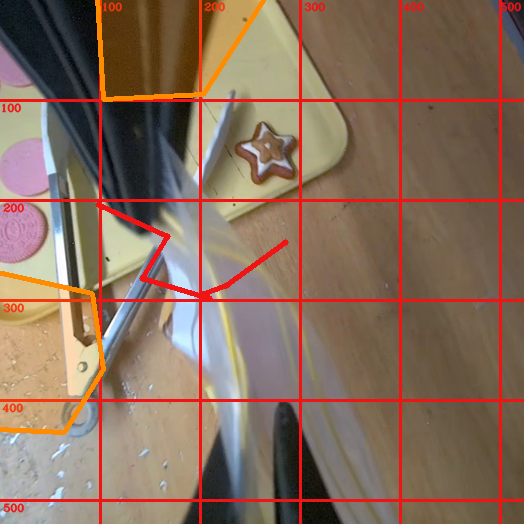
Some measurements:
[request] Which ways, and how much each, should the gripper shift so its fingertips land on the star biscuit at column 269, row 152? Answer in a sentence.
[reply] Reaching the star biscuit at column 269, row 152 means the fingers travel 0.013 m to the right, 0.002 m up and 0.220 m forward.
